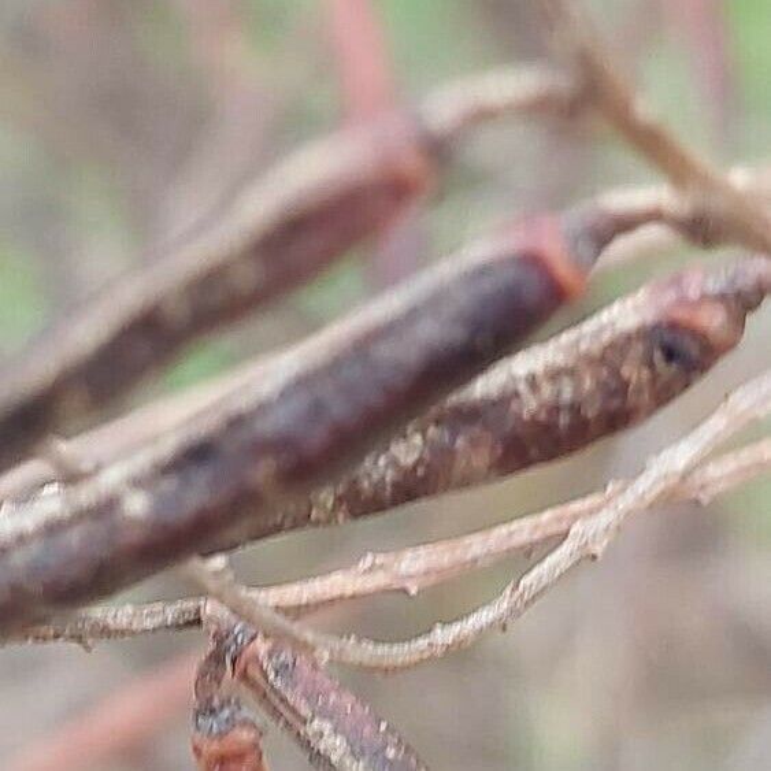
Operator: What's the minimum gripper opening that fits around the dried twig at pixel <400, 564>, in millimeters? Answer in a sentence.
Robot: The width of the dried twig at pixel <400, 564> is 1 mm.
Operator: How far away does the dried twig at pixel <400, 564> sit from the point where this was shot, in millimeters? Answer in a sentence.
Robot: The estimated depth of the dried twig at pixel <400, 564> from the camera is 69 mm.
